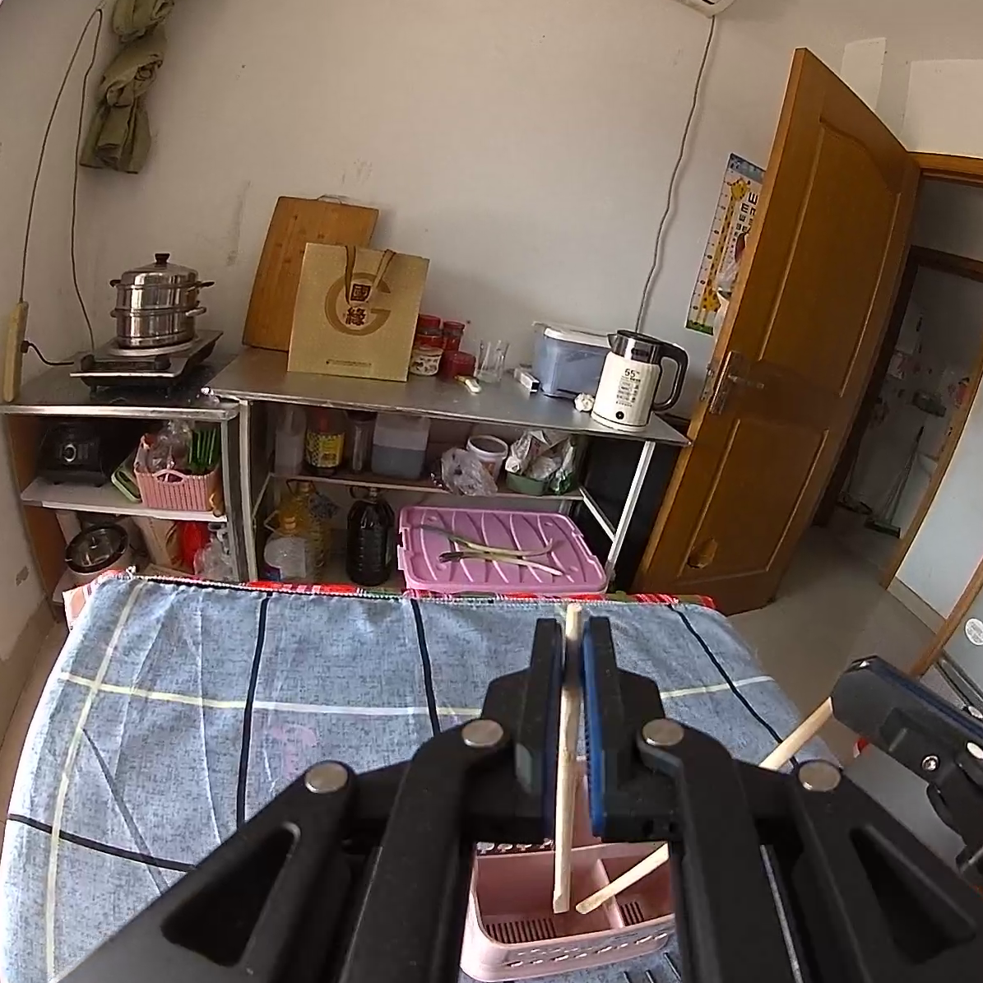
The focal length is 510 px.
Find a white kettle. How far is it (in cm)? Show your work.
Position in the image: (632, 368)
Edges: (630, 428), (650, 337)
Apparent span = sqrt((650 - 630)^2 + (428 - 337)^2) = 93 px
True span ≈ 23.2 cm
Depth = focal length * true span / apparent span = 510 * 23.2 / 93 = 127.2 cm
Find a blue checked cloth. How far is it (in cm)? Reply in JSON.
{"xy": [185, 703], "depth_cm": 30.8}
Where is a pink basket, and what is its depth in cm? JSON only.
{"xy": [180, 491], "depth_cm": 90.0}
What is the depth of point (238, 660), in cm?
37.2
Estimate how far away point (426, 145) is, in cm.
112.6
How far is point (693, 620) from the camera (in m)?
0.625
